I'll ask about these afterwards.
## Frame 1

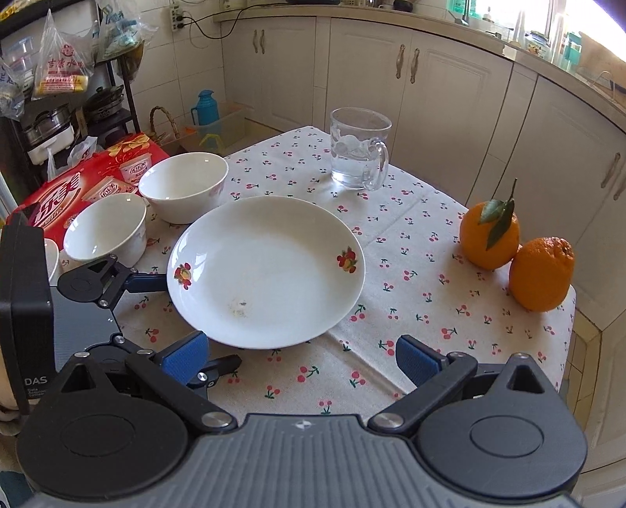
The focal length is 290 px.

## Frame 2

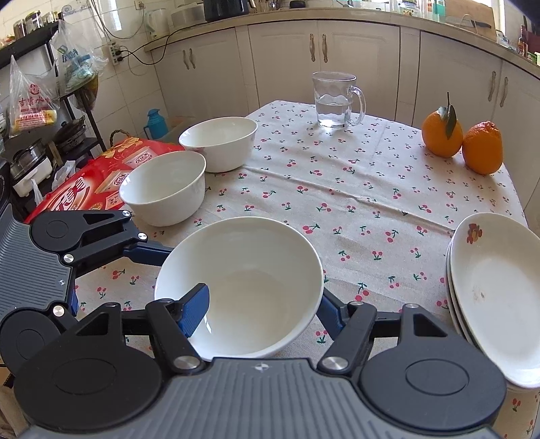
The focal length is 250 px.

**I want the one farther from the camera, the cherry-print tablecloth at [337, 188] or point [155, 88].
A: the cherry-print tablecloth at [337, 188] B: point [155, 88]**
B

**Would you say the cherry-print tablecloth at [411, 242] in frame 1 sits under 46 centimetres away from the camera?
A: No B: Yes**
B

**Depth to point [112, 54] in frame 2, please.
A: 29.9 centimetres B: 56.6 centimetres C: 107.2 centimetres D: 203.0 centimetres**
C

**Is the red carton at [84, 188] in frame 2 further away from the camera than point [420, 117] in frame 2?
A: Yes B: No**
B

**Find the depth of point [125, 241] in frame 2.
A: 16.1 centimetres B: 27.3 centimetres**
A

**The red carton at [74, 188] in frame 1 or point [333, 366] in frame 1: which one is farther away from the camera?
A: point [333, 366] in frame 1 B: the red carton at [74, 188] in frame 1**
B

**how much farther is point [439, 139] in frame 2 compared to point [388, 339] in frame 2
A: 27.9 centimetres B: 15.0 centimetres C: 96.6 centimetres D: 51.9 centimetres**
B

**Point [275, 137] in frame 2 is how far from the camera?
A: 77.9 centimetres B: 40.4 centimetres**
B

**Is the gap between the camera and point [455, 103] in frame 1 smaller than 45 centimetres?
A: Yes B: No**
B

